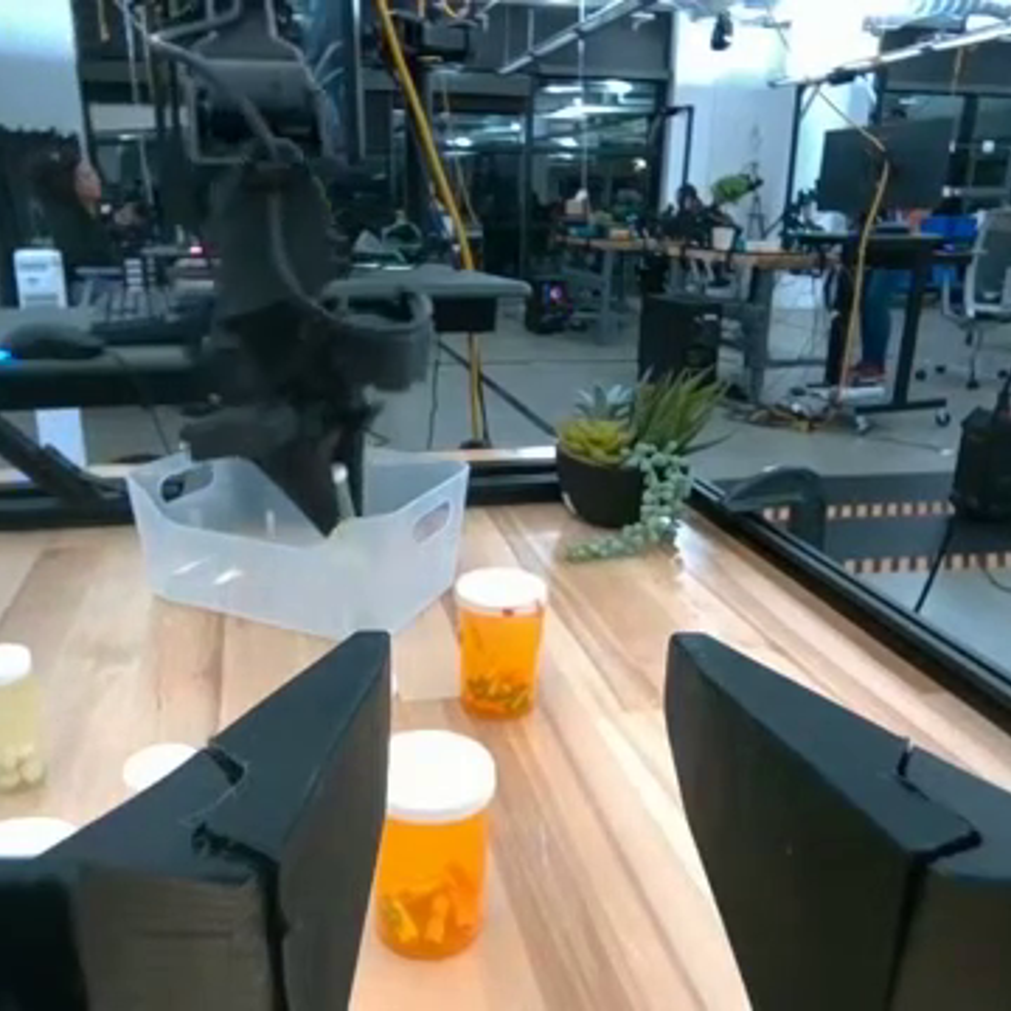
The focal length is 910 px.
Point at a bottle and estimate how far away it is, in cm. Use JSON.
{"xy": [436, 838], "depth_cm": 29.2}
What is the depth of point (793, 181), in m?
4.686
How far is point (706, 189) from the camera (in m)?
4.879
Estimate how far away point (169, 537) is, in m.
0.564
